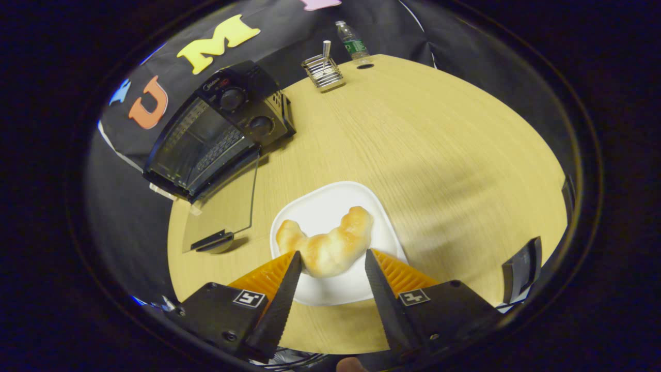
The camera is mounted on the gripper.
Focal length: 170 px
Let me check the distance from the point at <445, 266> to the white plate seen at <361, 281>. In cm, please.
7.9
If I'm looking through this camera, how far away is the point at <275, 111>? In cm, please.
22.8
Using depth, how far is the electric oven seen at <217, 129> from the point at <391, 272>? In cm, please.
58.7
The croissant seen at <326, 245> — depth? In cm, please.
13.7
